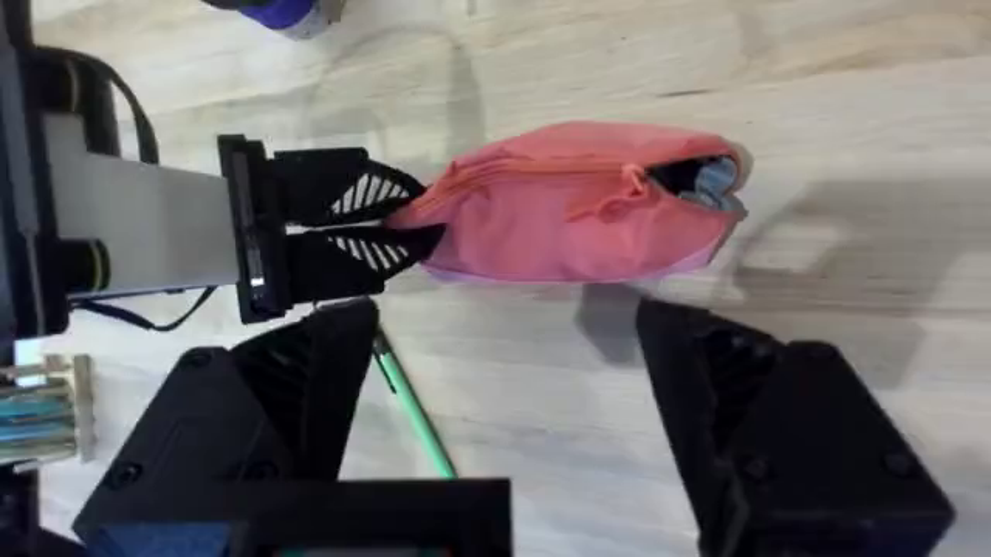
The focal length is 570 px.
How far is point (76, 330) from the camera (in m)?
0.68
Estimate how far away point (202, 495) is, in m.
0.10
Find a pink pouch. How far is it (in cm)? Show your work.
Position in the image: (586, 201)
Edge pixels: (412, 202), (734, 202)
Size in the image = 734 − 412 = 322 px
Physical size ≈ 18.9 cm
Distance from the camera = focal length × physical size / size in the image = 570 × 18.9 / 322 = 33.5 cm
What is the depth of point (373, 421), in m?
0.48
